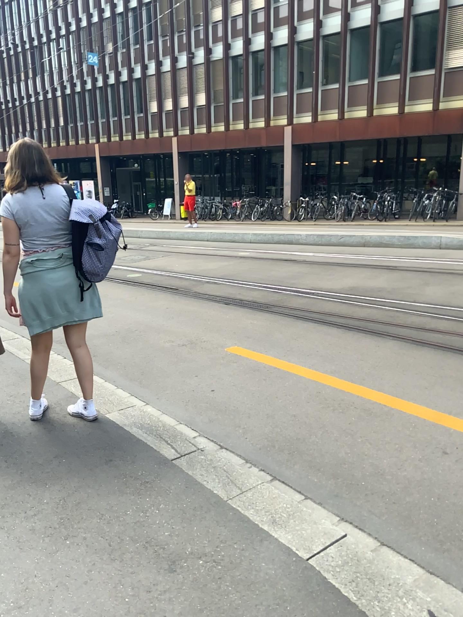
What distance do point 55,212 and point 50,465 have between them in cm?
139

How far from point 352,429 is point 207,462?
3.24 ft

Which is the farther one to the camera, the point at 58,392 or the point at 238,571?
the point at 58,392

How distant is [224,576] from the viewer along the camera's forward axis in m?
1.87

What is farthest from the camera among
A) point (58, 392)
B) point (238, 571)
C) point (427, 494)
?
point (58, 392)

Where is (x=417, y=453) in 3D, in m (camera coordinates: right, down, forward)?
(1.04, 0.84, 2.85)

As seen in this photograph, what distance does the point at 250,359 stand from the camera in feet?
14.6

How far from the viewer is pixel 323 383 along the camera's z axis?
3.85 metres

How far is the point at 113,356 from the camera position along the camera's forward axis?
4.68m

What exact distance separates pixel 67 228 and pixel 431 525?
2.42 meters

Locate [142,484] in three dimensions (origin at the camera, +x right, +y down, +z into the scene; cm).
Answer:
(-43, 88, 247)

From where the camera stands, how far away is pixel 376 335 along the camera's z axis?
16.1 feet

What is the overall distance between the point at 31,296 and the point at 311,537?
1987 mm

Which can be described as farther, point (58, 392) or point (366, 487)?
point (58, 392)

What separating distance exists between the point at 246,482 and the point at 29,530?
986 millimetres

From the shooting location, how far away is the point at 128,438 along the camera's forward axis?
2924 millimetres

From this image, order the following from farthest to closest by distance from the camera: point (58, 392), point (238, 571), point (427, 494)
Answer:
point (58, 392) → point (427, 494) → point (238, 571)

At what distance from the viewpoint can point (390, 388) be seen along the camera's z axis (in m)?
3.73

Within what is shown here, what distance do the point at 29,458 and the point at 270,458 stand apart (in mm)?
1309

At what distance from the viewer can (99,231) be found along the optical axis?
2904 mm

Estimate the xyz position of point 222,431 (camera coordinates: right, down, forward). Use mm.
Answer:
(-54, 808, 3193)

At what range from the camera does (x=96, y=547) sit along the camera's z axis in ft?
6.70
